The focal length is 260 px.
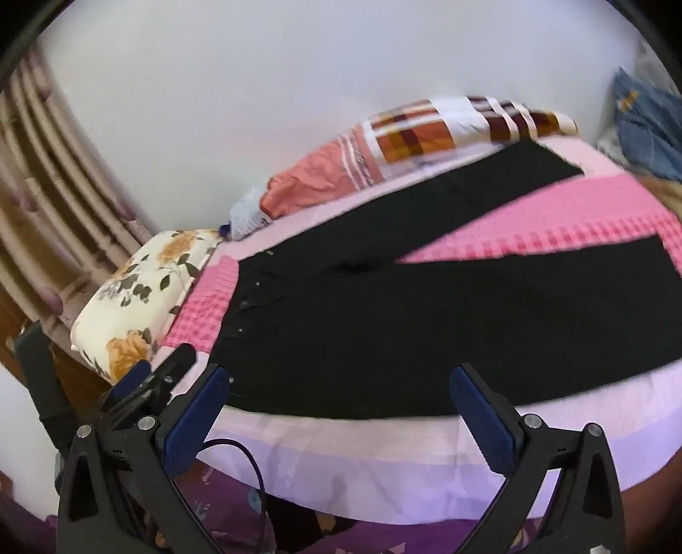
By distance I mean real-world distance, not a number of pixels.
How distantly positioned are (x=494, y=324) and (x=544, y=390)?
9.2 cm

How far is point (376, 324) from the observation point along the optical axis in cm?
31.1

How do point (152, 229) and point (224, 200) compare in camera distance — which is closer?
point (224, 200)

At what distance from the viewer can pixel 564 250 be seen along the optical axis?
251mm

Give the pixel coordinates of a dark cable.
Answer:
(261, 480)

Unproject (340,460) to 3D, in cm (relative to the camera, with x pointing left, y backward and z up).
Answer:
(0.0, -22.2, -17.0)

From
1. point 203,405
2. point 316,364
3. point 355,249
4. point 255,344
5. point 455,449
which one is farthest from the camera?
point 355,249

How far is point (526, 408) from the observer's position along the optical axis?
176 millimetres

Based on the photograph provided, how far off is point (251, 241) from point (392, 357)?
0.577m

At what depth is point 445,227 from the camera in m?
0.385

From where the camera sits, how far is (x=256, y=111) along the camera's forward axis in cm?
61.4

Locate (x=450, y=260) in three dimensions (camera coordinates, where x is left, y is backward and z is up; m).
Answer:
(-0.149, -0.332, 0.040)

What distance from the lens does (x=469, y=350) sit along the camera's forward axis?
0.240 m

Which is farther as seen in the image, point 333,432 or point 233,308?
point 233,308

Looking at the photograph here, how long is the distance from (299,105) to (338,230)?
42.1 cm

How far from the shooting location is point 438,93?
510 millimetres

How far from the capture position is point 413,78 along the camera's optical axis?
0.494 m

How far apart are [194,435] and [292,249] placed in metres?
0.497
